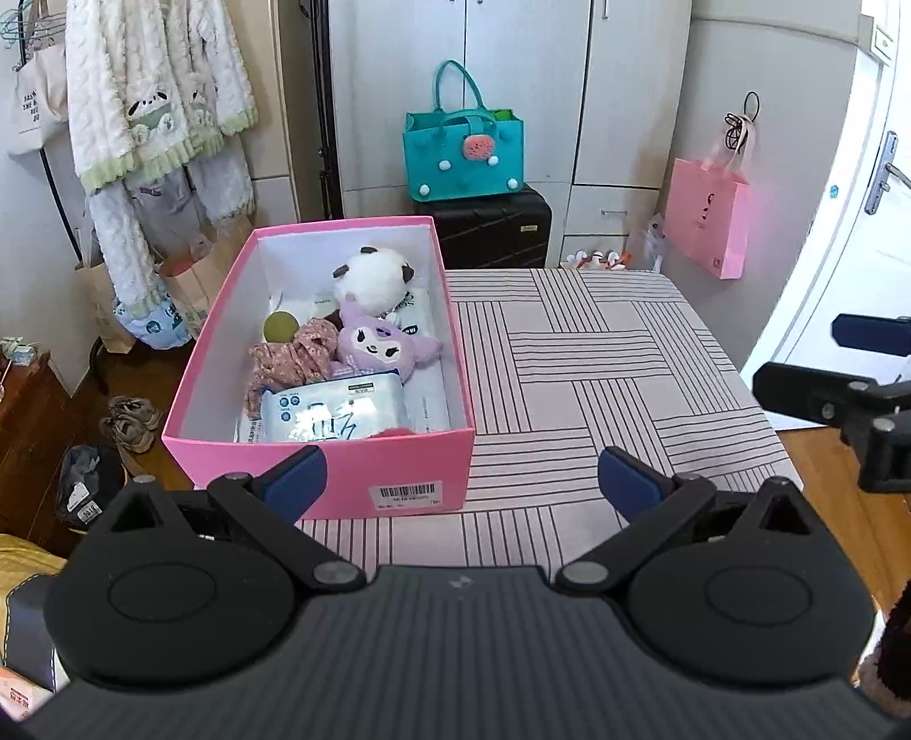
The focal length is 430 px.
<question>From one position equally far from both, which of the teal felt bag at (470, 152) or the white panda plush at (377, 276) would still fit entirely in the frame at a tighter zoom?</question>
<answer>the white panda plush</answer>
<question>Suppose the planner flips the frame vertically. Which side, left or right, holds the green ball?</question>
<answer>left</answer>
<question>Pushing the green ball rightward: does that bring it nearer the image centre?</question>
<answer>yes</answer>
